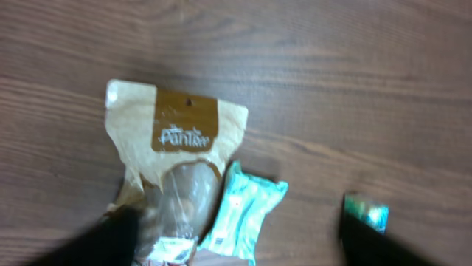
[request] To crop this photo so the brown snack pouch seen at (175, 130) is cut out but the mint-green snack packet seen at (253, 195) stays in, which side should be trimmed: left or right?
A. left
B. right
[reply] A
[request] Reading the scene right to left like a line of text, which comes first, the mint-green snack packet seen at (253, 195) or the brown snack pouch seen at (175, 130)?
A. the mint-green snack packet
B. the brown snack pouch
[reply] A
